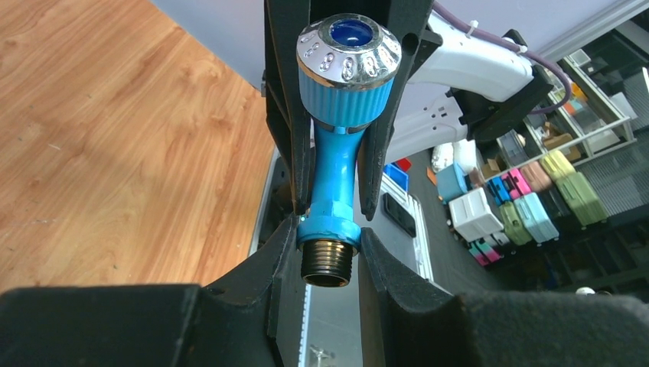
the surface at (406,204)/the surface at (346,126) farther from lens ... surface at (406,204)
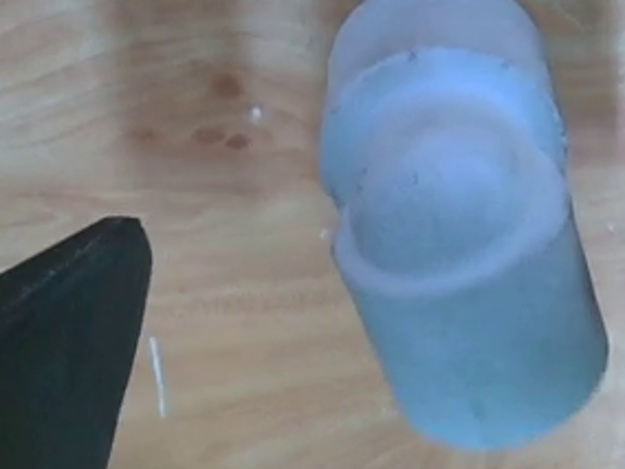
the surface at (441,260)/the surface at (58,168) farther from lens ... surface at (58,168)
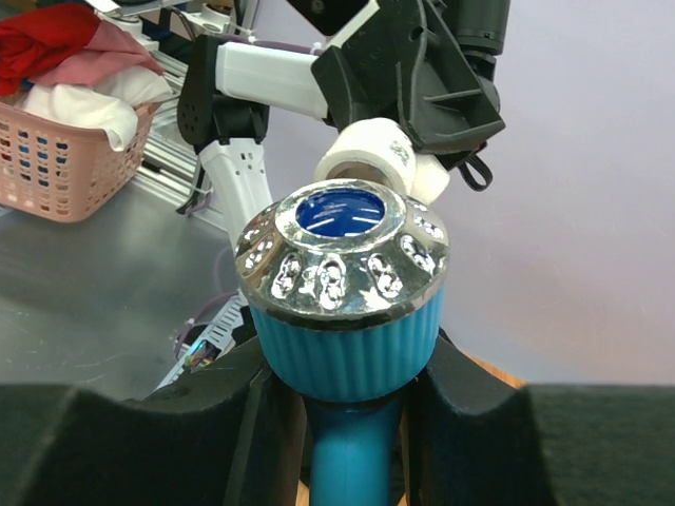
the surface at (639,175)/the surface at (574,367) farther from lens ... surface at (574,367)
